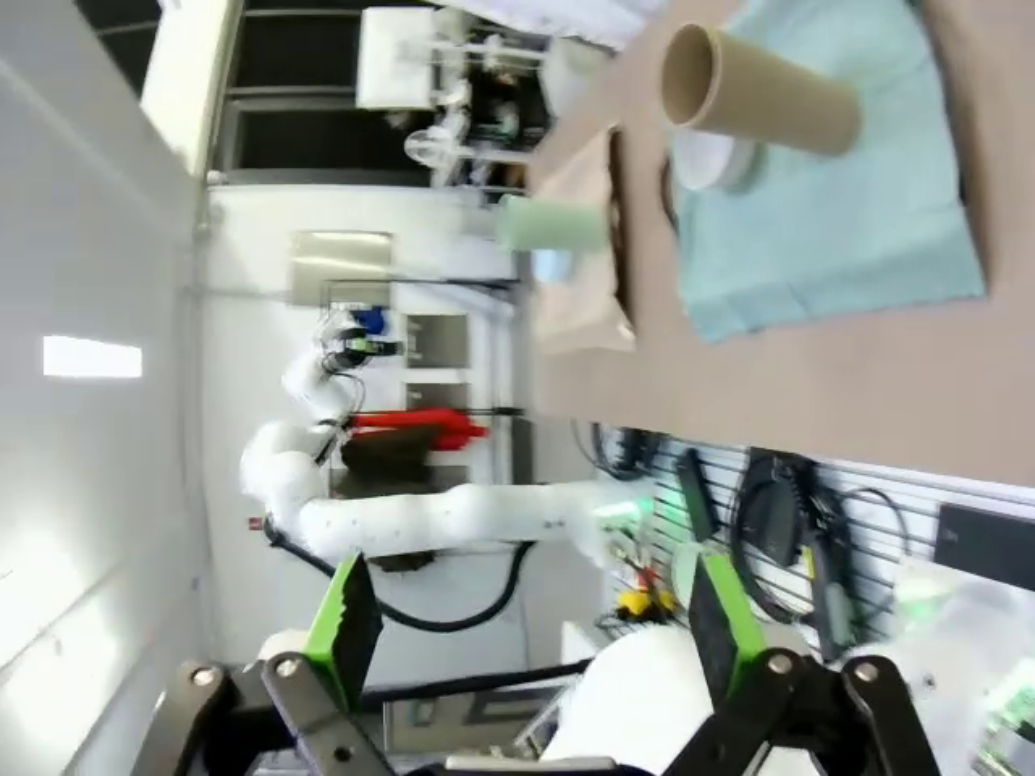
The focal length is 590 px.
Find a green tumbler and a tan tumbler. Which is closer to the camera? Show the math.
Green tumbler: pixel (529, 225), depth: about 86.9 cm
Tan tumbler: pixel (723, 84), depth: about 34.4 cm
Comparison: 34.4 < 86.9
Closer to the camera: tan tumbler
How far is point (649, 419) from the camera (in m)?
0.804
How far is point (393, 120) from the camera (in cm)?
388.1
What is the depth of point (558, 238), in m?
0.904
